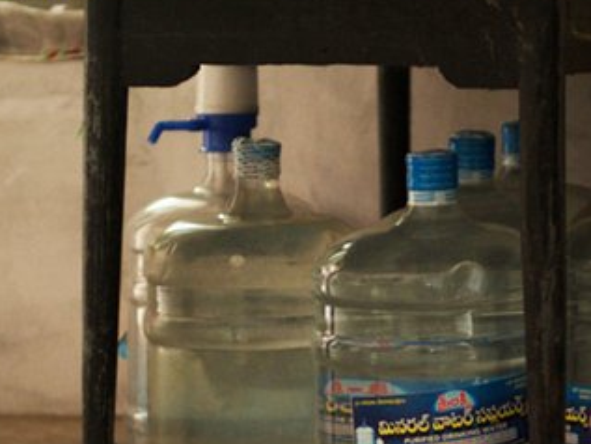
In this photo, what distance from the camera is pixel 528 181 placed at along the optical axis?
209 centimetres

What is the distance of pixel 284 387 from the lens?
8.13 ft

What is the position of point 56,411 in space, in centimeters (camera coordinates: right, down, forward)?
(-43, 34, 348)

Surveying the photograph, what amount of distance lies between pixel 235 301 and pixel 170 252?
0.11m

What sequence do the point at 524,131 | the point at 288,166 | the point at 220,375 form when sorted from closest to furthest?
the point at 524,131 < the point at 220,375 < the point at 288,166

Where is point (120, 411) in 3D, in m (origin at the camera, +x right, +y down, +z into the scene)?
(-0.31, 0.34, 3.41)

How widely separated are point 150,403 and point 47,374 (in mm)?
939

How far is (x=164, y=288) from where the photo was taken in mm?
2541

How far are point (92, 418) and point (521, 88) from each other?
638mm

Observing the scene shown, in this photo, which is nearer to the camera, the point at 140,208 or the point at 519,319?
the point at 519,319

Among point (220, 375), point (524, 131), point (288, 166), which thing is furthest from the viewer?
point (288, 166)

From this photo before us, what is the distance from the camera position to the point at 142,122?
3.43 metres

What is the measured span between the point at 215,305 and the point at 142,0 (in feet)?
1.60

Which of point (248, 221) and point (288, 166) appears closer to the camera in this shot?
point (248, 221)

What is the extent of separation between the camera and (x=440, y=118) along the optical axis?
3194 mm

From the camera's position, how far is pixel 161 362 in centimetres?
254

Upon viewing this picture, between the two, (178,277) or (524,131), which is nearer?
(524,131)

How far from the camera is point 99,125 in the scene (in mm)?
2197

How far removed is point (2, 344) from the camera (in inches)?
138

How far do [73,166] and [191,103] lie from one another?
0.81ft

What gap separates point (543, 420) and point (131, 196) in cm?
147

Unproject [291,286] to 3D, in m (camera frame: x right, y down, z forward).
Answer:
(0.00, 0.08, 2.50)

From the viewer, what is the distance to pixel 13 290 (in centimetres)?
349
